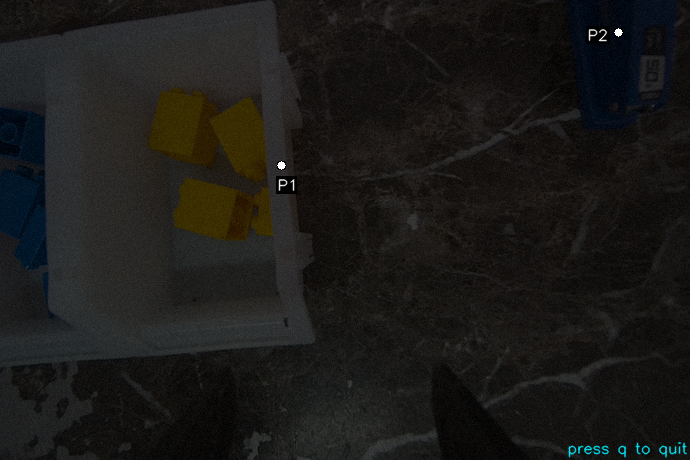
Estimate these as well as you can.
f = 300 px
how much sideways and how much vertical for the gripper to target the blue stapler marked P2 18.2 centimeters to the right and 9.7 centimeters up
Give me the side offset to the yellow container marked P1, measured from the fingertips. 2.4 centimeters to the left
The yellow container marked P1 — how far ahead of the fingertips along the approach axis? approximately 8.4 centimeters
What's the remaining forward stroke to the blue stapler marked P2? approximately 15.2 centimeters
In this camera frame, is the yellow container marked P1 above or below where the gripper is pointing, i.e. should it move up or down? up
